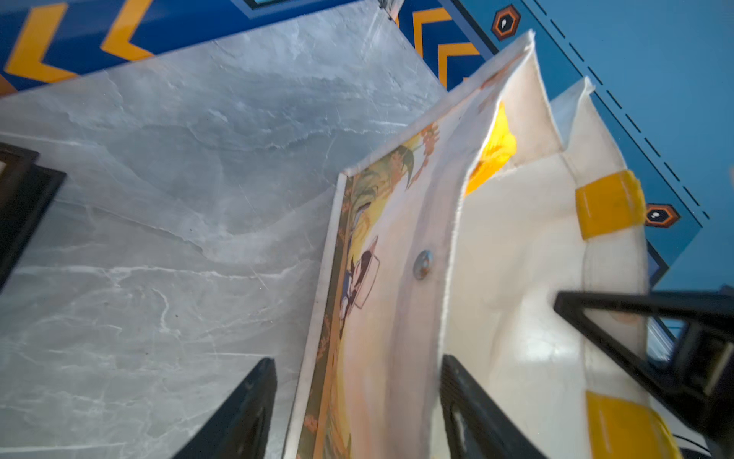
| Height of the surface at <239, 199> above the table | 0 centimeters |
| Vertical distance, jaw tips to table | 21 centimeters |
